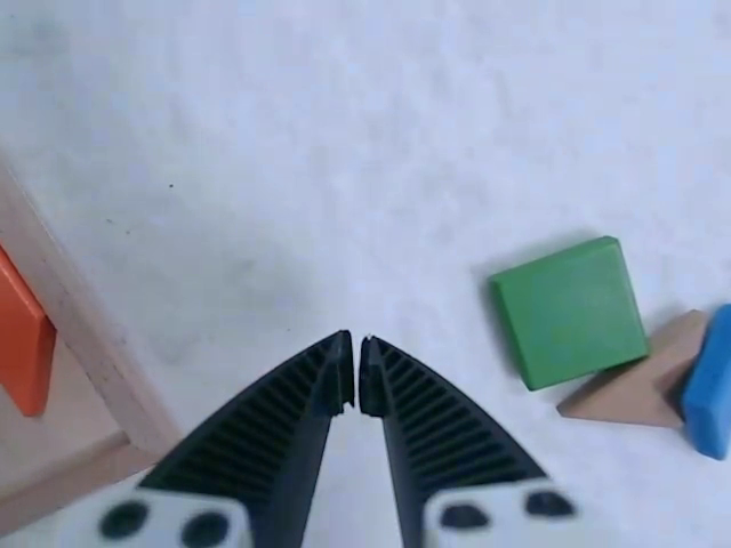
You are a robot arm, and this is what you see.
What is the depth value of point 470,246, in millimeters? 158mm.
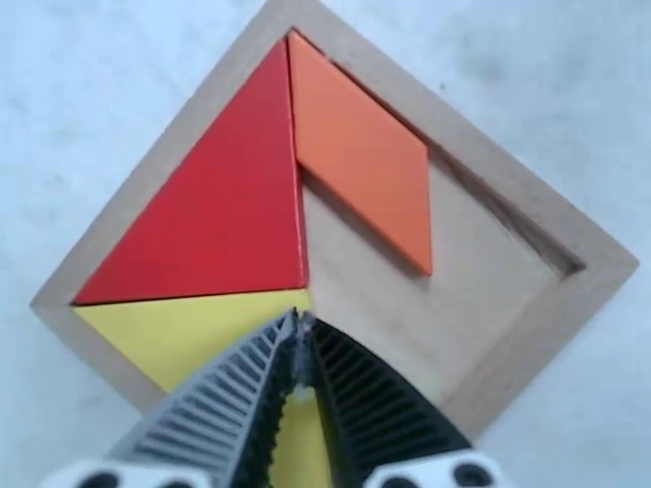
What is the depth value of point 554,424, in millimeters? 122mm.
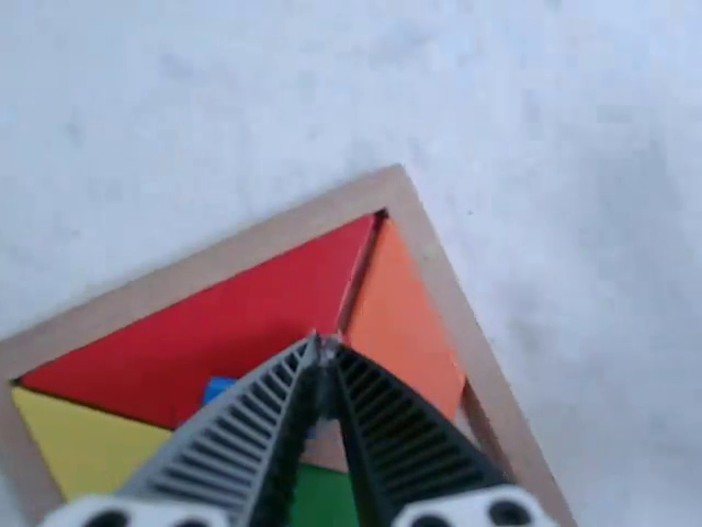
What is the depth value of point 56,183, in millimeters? 122mm.
